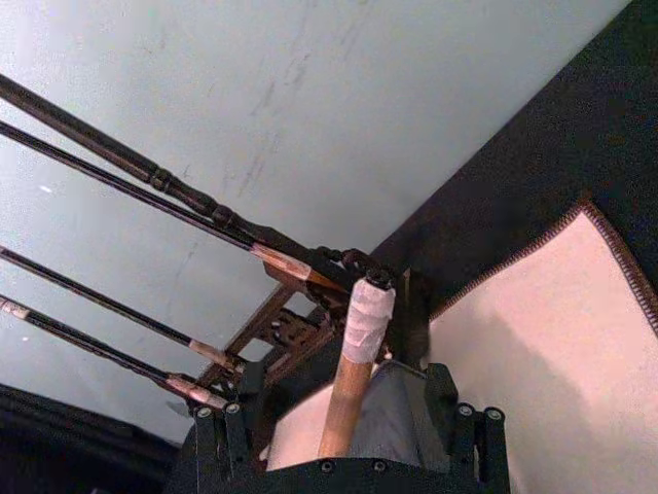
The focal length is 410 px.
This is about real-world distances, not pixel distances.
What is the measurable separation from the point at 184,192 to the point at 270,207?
210 mm

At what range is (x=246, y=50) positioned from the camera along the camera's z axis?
337 mm

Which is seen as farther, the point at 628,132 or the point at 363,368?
the point at 628,132

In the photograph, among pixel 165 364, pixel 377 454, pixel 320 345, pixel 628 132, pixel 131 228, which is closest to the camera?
pixel 377 454

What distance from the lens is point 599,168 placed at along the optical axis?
22.2 cm

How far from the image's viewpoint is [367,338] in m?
0.141

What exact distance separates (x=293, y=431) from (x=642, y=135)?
367 mm

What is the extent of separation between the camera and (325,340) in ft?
1.022

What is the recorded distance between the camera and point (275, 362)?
36.0 cm

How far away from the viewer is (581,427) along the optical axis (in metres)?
0.162

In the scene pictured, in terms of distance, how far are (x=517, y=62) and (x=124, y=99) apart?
34.8cm

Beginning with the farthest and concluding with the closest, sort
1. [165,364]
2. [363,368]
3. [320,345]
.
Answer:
1. [165,364]
2. [320,345]
3. [363,368]

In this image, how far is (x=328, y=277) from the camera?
251 millimetres

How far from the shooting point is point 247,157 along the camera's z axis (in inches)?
16.03

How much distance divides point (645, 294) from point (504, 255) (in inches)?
3.72

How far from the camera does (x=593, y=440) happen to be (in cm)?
15.5

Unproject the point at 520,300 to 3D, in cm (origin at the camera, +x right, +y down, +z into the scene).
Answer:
(10.7, 2.9, 22.2)

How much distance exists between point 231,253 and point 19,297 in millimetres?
420

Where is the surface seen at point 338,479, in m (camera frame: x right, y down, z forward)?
(0.003, 0.055, 0.096)

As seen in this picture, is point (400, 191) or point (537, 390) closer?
point (537, 390)

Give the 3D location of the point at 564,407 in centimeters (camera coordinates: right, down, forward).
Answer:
(10.2, 6.8, 17.1)

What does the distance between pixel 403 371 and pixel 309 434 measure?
0.200 meters

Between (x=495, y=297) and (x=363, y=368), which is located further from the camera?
(x=495, y=297)
